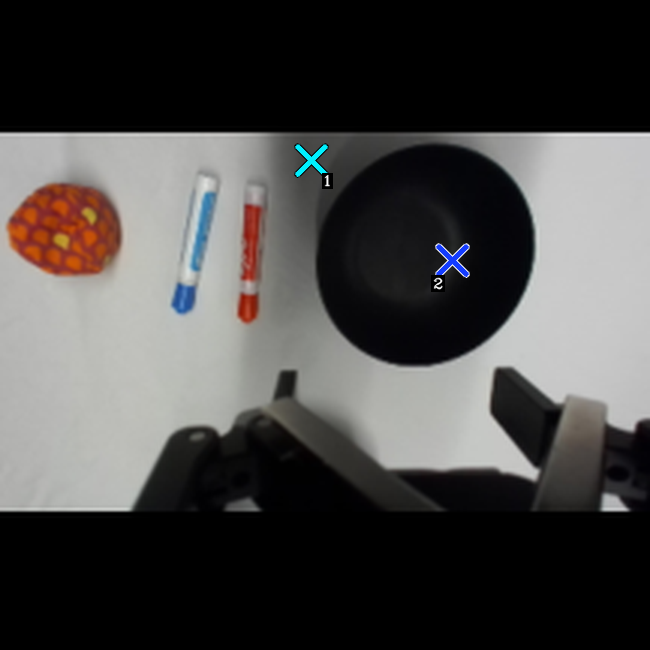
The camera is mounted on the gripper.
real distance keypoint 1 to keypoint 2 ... 15.7cm
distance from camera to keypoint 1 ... 31.1cm
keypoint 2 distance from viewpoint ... 34.2cm
